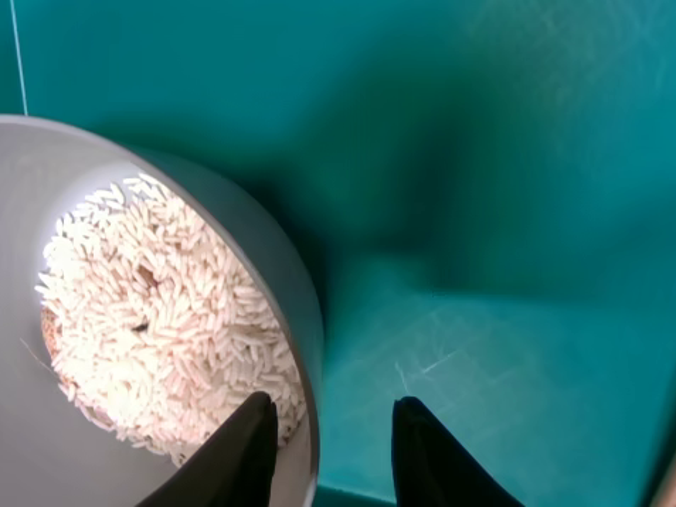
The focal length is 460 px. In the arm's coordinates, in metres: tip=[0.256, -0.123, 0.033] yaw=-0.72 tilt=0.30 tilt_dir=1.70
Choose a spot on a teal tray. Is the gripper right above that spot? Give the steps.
Teal tray: pixel (493, 147)
Going straight down, the gripper lands at: (363, 340)
Offset right in the picture ≈ 0.030 m
Offset up in the picture ≈ 0.054 m
Picture right, in the arm's axes = (cos(yaw), sin(yaw)) = (cos(-0.72), sin(-0.72)) = (0.752, -0.659)
Picture up, in the arm's axes = (-sin(yaw), cos(yaw)) = (0.659, 0.752)
Move = offset right · picture right + offset up · picture up = 0.030 · (0.752, -0.659) + 0.054 · (0.659, 0.752) = (0.058, 0.021) m
Goal = tip + move = (0.256, -0.123) + (0.058, 0.021) = (0.314, -0.102) m
Length of the move = √(0.058² + 0.021²) = 0.062 m
Lined up (within 0.02 m)? 0.062 ≥ 0.02, so no
